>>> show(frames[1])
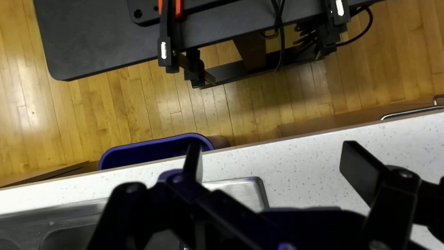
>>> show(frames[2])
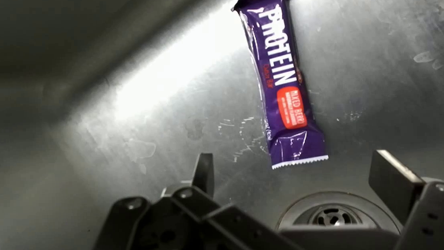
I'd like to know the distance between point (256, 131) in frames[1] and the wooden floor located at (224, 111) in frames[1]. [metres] Approximately 0.178 m.
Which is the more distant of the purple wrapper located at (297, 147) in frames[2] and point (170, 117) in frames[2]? Probably point (170, 117) in frames[2].
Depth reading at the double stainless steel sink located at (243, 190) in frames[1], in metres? Close to 0.370 m.
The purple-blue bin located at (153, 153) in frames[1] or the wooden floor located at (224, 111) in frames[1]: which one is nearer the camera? the purple-blue bin
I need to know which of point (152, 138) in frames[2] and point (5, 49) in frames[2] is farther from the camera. Point (152, 138) in frames[2] is farther.
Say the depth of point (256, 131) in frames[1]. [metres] That's 1.223 m.
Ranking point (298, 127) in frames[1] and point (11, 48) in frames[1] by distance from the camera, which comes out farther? point (11, 48) in frames[1]
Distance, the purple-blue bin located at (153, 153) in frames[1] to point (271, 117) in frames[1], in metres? 0.604 m or so.
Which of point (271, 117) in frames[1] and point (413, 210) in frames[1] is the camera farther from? Point (271, 117) in frames[1], by depth.
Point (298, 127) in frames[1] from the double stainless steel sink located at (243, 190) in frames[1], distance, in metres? Just about 0.773 m.
